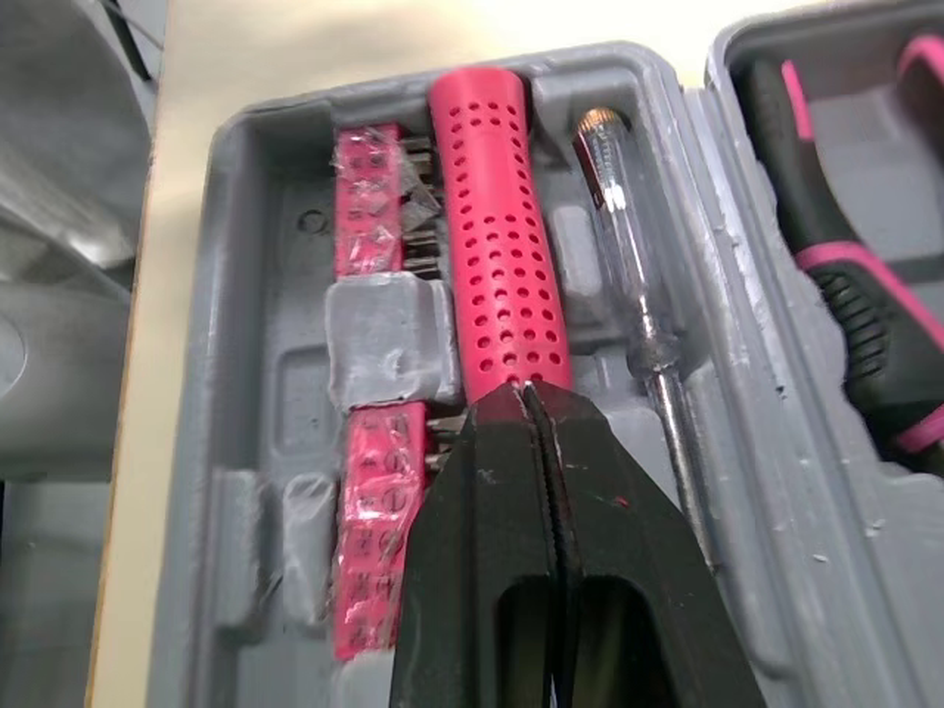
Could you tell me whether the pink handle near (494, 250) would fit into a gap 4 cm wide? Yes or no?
yes
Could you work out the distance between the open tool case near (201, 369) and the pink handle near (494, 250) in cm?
7.1
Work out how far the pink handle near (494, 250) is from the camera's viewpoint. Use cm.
12.5
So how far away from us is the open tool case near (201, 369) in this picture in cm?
12.9
